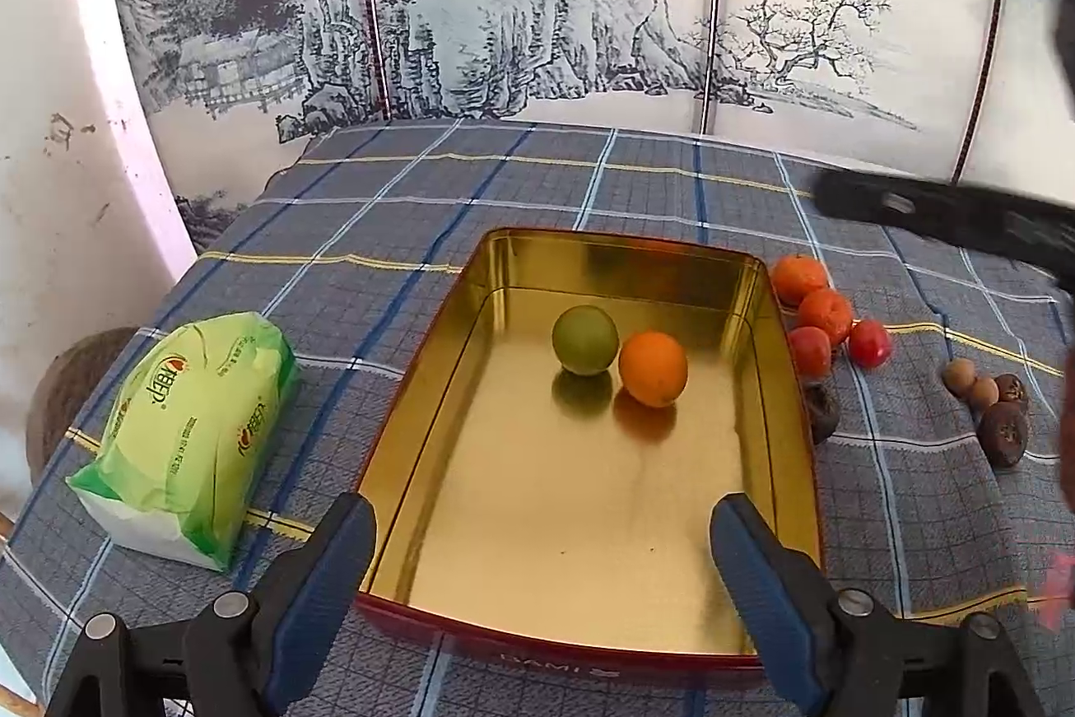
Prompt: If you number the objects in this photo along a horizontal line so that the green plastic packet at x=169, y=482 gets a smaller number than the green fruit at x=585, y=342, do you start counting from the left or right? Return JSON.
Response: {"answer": "left"}

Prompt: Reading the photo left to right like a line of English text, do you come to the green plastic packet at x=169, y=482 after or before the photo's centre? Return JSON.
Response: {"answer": "before"}

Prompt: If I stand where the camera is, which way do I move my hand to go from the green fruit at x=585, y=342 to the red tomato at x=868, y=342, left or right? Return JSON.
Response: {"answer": "right"}

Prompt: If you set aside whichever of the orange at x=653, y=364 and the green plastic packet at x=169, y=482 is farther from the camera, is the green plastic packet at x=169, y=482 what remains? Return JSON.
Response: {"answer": "yes"}

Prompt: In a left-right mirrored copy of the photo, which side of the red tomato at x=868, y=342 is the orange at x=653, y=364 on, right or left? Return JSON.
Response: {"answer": "right"}

